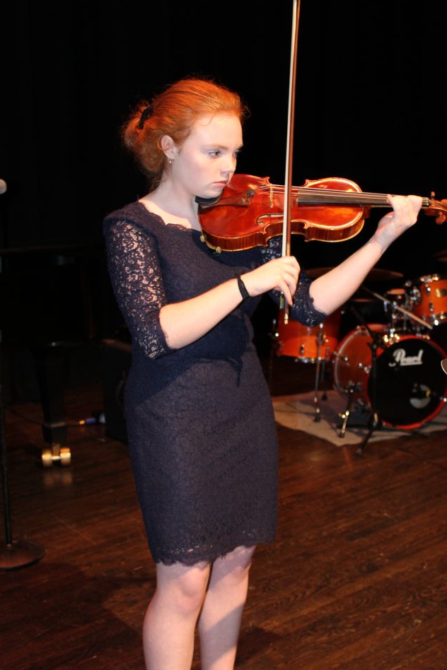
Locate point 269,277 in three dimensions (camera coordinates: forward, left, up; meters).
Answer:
(1.62, -0.09, 0.11)

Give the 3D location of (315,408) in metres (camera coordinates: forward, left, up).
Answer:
(4.99, -0.55, -0.44)

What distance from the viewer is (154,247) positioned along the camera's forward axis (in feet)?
5.91

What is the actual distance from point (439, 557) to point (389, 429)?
155 cm

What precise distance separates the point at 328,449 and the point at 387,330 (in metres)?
0.75

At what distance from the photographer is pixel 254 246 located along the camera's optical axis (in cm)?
184

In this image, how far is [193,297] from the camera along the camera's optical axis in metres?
1.81

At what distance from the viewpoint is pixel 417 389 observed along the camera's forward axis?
4.53 m

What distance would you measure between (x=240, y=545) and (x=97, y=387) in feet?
11.8

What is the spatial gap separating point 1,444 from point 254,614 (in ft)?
3.52

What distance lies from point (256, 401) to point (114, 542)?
1.52 m

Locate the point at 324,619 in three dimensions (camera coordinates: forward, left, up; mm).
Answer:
(2656, -320, -905)

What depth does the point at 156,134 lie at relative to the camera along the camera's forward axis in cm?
183

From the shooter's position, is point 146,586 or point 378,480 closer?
point 146,586

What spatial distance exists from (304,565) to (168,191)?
1.67 metres

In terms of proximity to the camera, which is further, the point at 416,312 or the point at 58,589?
the point at 416,312

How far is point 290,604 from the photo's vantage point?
2751mm

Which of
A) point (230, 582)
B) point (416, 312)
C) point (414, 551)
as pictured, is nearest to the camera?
point (230, 582)

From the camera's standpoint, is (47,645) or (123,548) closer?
(47,645)

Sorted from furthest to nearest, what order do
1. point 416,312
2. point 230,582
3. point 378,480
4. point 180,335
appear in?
1. point 416,312
2. point 378,480
3. point 230,582
4. point 180,335

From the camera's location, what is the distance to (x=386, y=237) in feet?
5.82

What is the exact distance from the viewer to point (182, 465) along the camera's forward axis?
5.97ft

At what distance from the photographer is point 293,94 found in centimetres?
171
